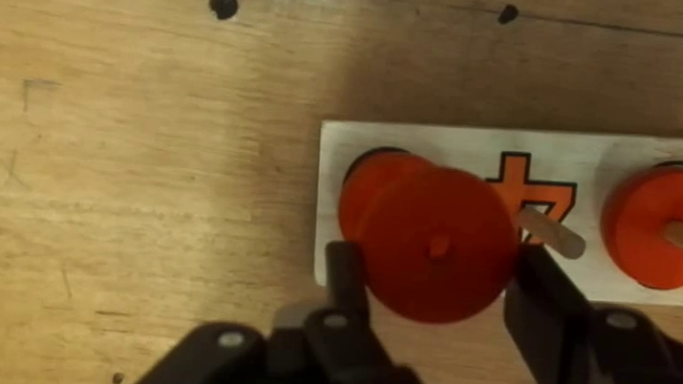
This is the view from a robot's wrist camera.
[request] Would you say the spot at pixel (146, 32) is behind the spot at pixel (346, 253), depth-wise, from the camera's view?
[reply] yes
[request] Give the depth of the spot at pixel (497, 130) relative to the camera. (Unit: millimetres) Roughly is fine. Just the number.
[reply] 229
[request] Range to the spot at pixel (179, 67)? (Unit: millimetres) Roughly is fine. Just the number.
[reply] 224
